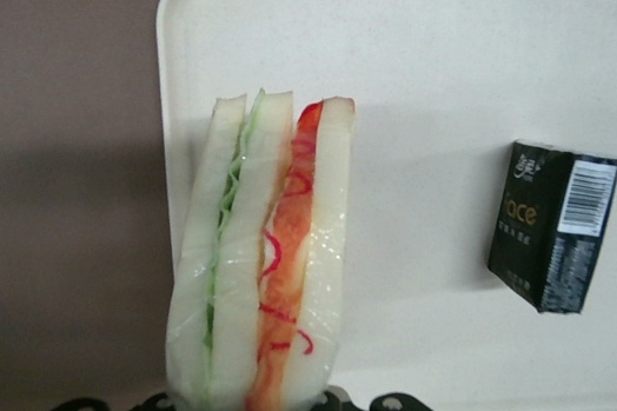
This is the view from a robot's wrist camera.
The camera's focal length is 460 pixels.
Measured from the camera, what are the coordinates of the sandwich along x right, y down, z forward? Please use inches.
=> [-0.4, 0.8, 4.2]
